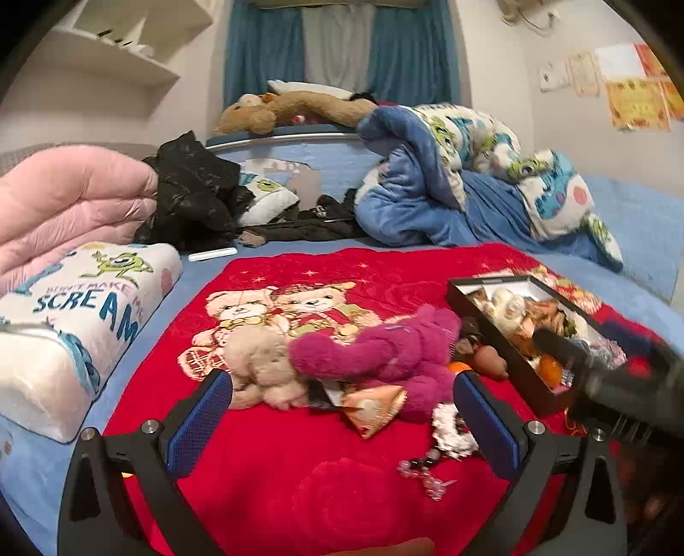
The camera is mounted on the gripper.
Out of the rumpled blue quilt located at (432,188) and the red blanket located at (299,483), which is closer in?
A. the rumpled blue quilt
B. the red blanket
B
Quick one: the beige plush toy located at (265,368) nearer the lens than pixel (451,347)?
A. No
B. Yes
B
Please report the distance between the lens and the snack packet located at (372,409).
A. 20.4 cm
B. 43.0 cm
A
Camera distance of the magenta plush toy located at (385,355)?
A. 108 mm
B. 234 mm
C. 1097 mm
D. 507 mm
B
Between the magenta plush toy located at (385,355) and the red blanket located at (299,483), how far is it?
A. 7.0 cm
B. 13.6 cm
B
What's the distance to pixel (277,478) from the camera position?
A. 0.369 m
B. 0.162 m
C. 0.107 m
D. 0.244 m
B
